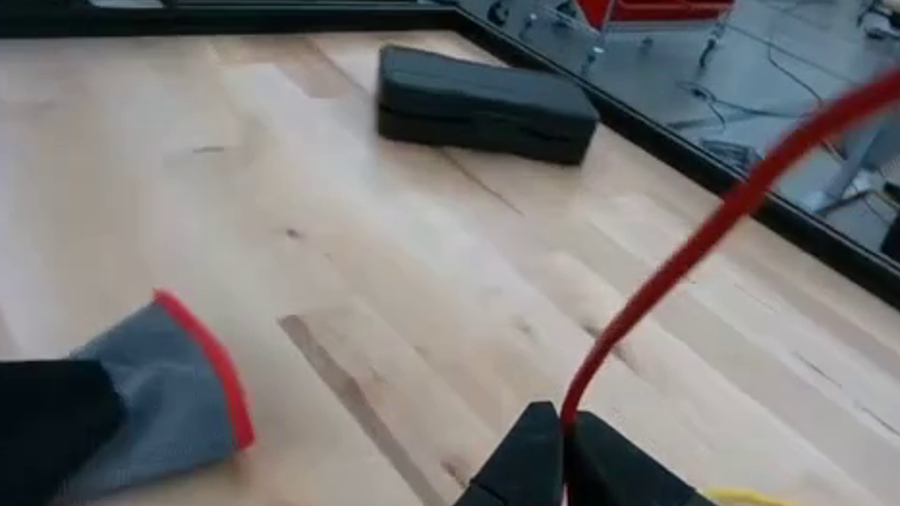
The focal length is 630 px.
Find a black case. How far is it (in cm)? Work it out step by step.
Position in the image: (452, 101)
Endpoints: (379, 90), (597, 121)
Apparent size = sqrt((597 - 379)^2 + (121 - 90)^2) = 220 px
Physical size ≈ 15.6 cm
Depth = focal length * physical size / apparent size = 630 * 15.6 / 220 = 44.7 cm
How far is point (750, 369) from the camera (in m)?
0.335
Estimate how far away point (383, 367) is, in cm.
27.4
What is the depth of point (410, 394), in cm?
26.6
